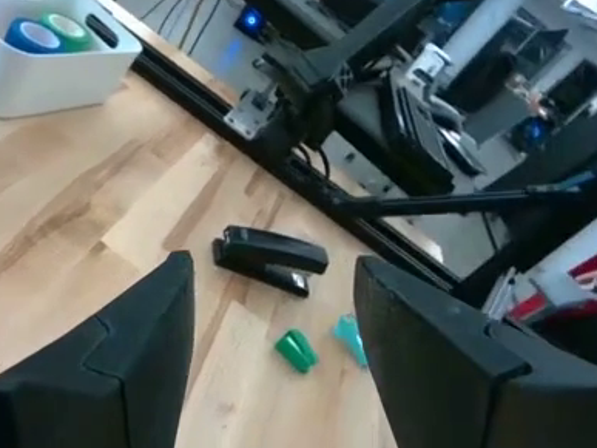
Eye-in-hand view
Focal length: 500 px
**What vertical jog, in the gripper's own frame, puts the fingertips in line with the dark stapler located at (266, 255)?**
20 centimetres down

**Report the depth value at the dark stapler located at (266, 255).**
About 55 centimetres

